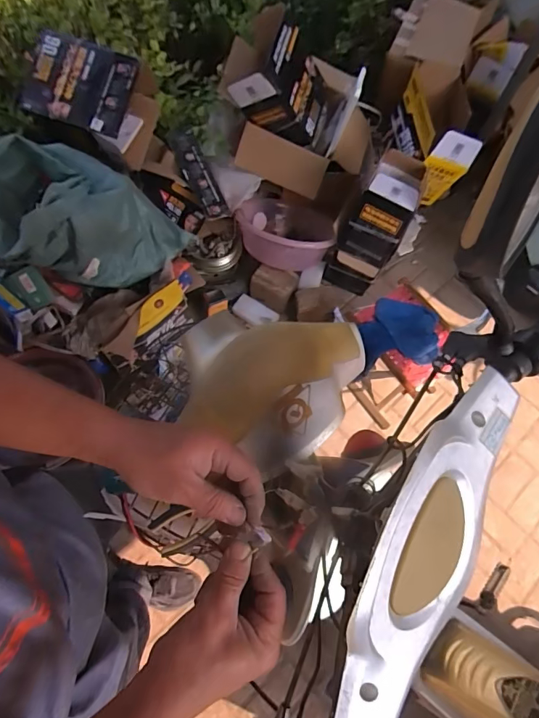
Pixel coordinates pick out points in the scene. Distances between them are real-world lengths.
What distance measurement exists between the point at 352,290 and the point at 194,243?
59.7cm

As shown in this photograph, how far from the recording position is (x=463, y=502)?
34.6 centimetres

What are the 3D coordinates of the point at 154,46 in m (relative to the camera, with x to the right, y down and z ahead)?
(-0.376, -1.015, 1.488)

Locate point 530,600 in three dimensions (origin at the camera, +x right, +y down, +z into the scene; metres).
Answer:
(0.778, 0.720, 1.166)

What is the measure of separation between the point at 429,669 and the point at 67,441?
88.9 centimetres

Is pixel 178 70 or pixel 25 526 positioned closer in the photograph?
pixel 25 526

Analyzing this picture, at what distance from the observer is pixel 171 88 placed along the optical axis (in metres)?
1.485

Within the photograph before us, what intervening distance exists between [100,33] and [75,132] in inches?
20.97

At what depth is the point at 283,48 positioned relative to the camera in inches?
53.49

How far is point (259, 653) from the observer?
10.55 inches

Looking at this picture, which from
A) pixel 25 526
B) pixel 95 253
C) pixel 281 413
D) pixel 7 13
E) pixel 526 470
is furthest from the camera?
pixel 7 13

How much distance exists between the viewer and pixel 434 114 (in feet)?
5.660

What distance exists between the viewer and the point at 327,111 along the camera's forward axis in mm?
1594

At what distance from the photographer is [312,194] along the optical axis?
1564 millimetres

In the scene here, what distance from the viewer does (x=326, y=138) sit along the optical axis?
60.52 inches

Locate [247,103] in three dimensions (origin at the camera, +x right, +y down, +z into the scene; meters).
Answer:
(-0.068, -0.804, 1.420)

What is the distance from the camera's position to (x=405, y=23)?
1.720m

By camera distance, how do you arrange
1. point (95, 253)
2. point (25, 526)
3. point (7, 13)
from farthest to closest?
point (7, 13) → point (95, 253) → point (25, 526)

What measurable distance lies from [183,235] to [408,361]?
2.616ft

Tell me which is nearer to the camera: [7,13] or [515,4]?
[7,13]

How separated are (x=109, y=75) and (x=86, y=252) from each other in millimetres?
491

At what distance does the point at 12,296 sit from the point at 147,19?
112.0 cm

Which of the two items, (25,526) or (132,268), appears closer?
(25,526)
